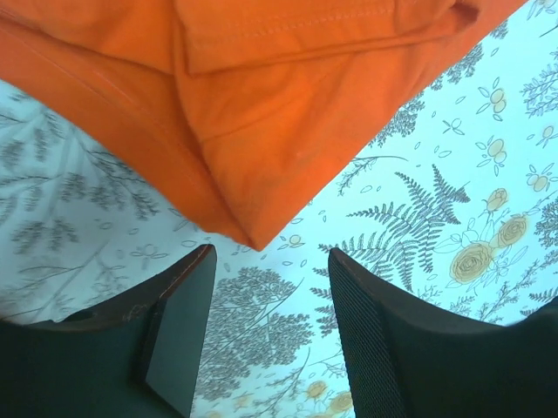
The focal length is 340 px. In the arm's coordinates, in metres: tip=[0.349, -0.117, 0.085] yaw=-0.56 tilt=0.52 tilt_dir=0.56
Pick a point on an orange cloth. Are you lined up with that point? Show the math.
Orange cloth: at (237, 104)
Going straight down, the gripper lands at: (249, 208)
Offset right in the picture ≈ -0.004 m
Offset up in the picture ≈ 0.057 m
Picture right, in the arm's axes = (cos(yaw), sin(yaw)) = (cos(-0.56), sin(-0.56)) = (0.847, -0.531)
Picture up, in the arm's axes = (-sin(yaw), cos(yaw)) = (0.531, 0.847)
Move = offset right × picture right + offset up × picture up = -0.004 × (0.847, -0.531) + 0.057 × (0.531, 0.847) = (0.027, 0.050) m
Goal = tip + move = (0.349, -0.117) + (0.027, 0.050) = (0.376, -0.067) m
Distance to move = √(0.027² + 0.050²) = 0.057 m
Lined up (within 0.02 m)? 0.057 ≥ 0.02, so no
